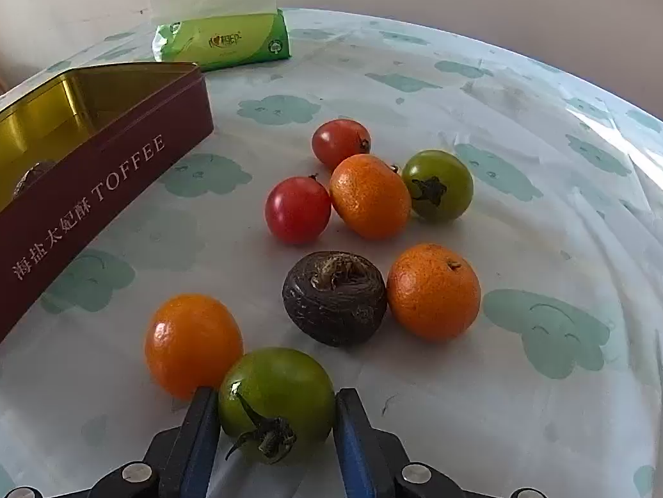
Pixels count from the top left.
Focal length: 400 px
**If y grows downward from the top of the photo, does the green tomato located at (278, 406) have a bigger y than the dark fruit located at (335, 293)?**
yes

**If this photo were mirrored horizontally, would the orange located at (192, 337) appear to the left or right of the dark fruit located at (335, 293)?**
right

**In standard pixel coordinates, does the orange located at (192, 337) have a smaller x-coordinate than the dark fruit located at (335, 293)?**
yes

